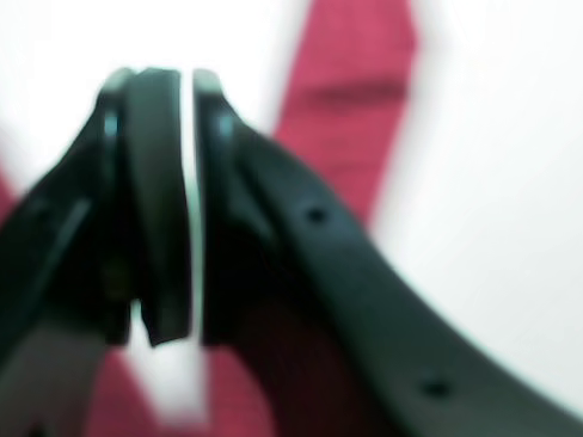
Prompt: Estimate the camera's range to the spot at pixel (422, 29).
Response: 292 mm

Prompt: How far away does the spot at pixel (81, 75) sit from the point where this was shot?
Response: 221 mm

Prompt: What's the distance to the spot at pixel (57, 114) from the camera position?
Response: 213 mm

Prompt: Judging from the image, how far is the spot at pixel (257, 244) from the spot at pixel (307, 284)?
Response: 14 mm

